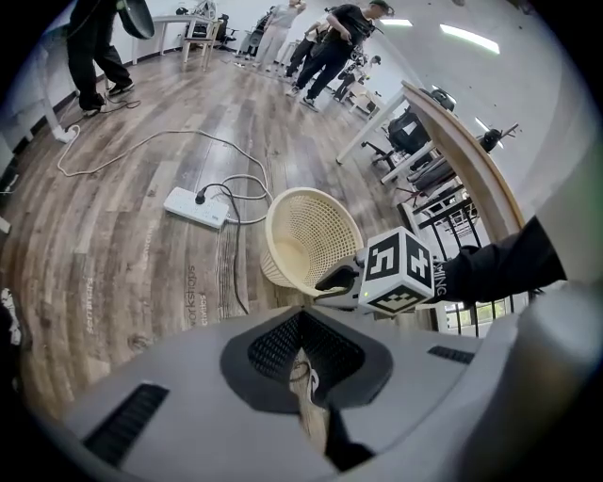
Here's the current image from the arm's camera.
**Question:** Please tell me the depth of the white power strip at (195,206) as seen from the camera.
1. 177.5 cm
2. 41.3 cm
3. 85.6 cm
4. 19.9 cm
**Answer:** 2

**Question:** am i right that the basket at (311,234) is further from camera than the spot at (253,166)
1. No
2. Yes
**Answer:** 1

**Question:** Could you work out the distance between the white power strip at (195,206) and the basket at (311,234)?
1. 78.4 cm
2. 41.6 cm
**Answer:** 2

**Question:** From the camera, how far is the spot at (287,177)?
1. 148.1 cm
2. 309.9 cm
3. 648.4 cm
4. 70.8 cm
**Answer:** 4

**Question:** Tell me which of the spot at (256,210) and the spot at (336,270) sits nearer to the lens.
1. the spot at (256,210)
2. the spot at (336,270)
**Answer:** 2

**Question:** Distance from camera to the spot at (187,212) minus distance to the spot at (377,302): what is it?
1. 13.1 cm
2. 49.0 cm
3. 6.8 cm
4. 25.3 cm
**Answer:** 4

